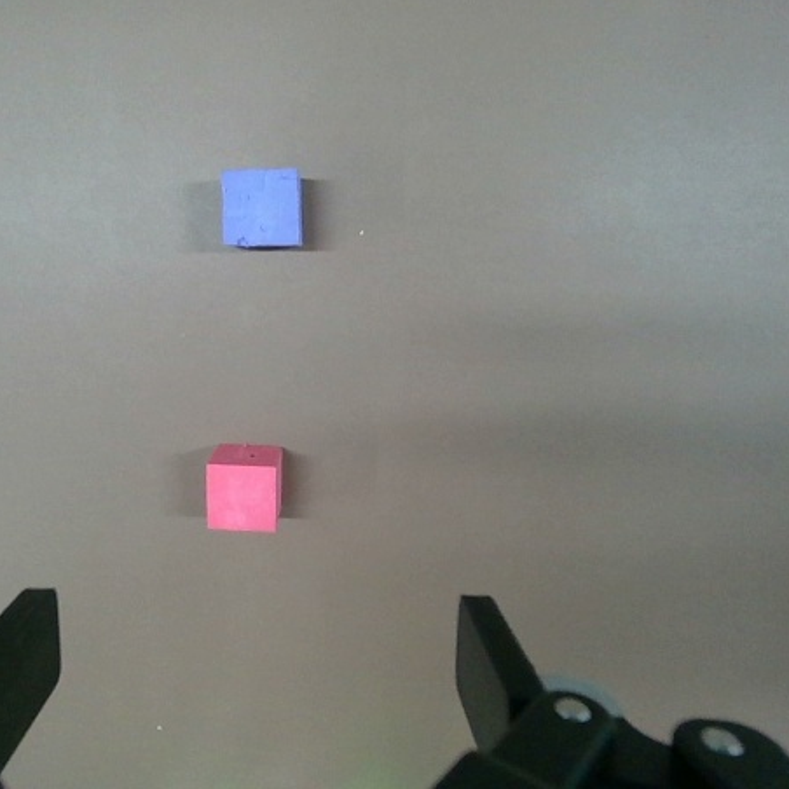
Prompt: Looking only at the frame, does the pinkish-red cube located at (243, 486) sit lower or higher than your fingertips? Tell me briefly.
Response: The pinkish-red cube located at (243, 486) is higher in the frame.

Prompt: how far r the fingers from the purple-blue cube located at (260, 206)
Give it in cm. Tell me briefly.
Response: Looks like 42.2 centimeters.

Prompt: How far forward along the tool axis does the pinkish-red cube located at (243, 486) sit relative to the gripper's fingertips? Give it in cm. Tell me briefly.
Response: Approx. 41.1 centimeters.

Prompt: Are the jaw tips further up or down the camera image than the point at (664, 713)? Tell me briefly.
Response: The jaw tips are further up in the camera image.

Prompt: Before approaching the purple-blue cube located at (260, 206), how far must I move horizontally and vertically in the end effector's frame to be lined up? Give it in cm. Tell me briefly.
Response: Go 2.3 centimeters to the left and 16.4 centimeters up.

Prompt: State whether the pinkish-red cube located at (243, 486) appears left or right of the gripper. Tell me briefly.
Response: Going by the photo, left.

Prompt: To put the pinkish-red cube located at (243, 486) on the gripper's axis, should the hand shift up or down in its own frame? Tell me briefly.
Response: Move the gripper down.

